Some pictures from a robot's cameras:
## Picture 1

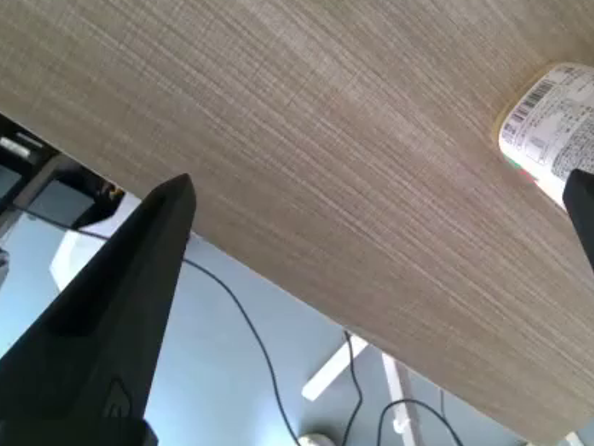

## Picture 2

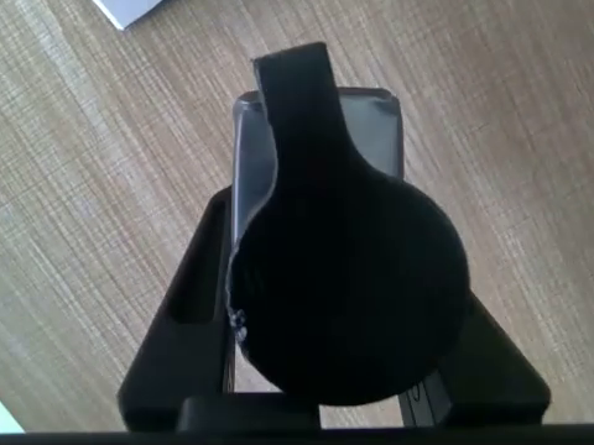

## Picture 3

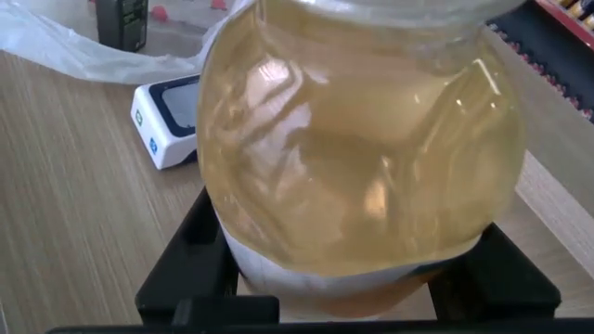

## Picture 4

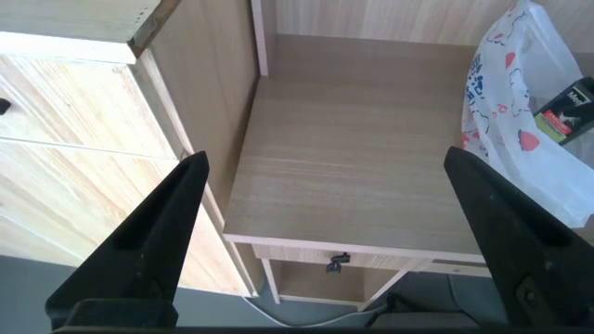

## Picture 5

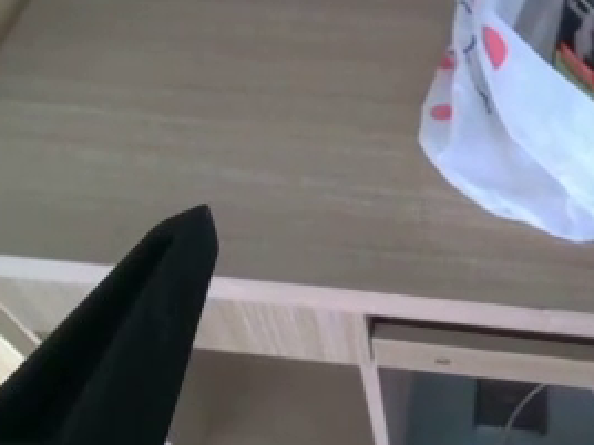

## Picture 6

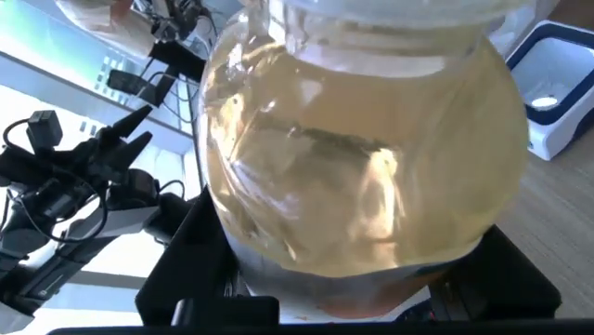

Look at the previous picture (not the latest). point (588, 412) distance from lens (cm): 106.8
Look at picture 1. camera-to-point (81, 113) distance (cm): 26.0
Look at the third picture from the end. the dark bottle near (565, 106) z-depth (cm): 40.9
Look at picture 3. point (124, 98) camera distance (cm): 40.9
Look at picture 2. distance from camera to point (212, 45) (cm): 17.3
